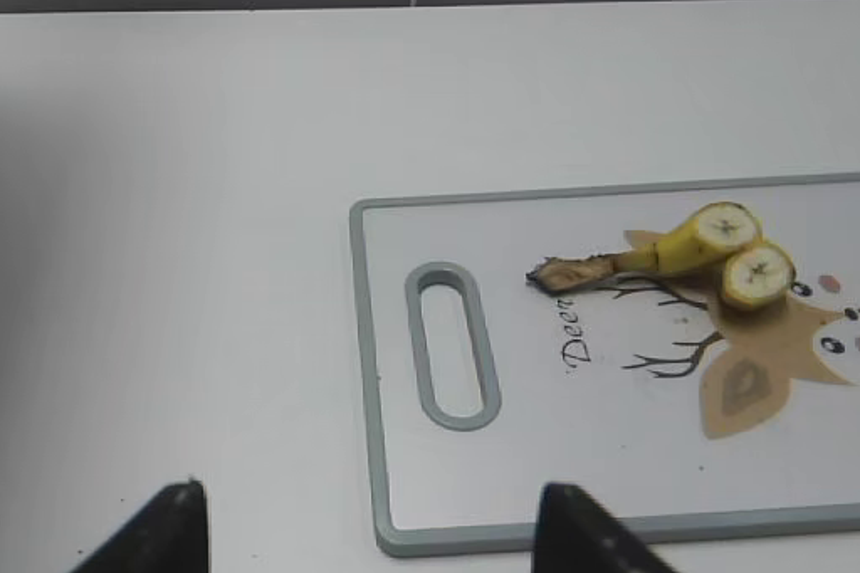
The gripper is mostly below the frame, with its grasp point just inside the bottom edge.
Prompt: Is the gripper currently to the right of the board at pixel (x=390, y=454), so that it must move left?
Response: No

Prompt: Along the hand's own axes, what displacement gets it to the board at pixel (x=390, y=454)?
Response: Right 1.4 cm, down 12.1 cm, forward 24.3 cm

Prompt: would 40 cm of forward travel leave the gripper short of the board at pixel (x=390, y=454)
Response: No

